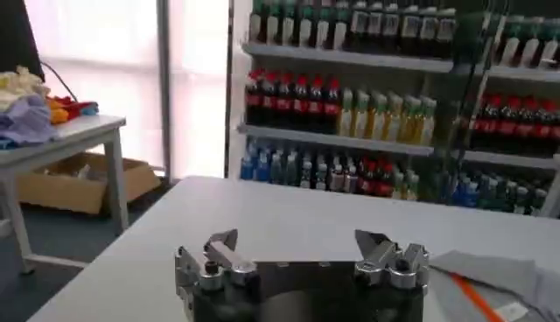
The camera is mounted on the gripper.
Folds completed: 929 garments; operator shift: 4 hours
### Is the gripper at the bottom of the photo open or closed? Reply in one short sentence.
The gripper is open.

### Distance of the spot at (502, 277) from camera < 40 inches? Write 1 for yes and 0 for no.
1

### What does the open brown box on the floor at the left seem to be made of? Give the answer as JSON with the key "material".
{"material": "cardboard"}

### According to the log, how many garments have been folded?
929 garments

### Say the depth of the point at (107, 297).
The point at (107, 297) sits 11.4 inches from the camera.

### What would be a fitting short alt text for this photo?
Robot gripper at a white table near drink shelves

